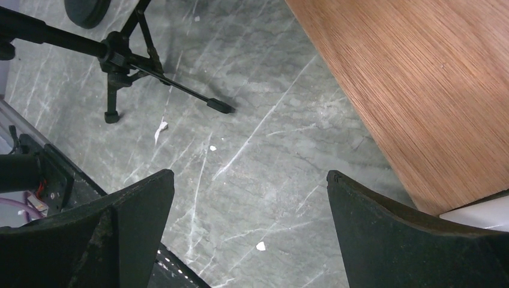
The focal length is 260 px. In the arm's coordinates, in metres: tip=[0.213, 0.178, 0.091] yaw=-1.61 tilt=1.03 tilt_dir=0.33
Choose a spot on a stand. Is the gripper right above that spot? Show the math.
Stand: pixel (23, 27)
Going straight down, the gripper lands at: (303, 169)
Error right in the image ≈ -0.163 m
Error up in the image ≈ 0.106 m
Image right, in the arm's axes = (cos(yaw), sin(yaw)) = (cos(-1.61), sin(-1.61)) = (-0.039, -0.999)
Image up, in the arm's axes = (-sin(yaw), cos(yaw)) = (0.999, -0.039)
Move = error right × image right + error up × image up = -0.163 × (-0.039, -0.999) + 0.106 × (0.999, -0.039) = (0.112, 0.159) m
Target = tip + move = (0.213, 0.178) + (0.112, 0.159) = (0.325, 0.337) m
Distance to move = √(0.112² + 0.159²) = 0.194 m
Lined up (within 0.02 m)? 0.194 ≥ 0.02, so no
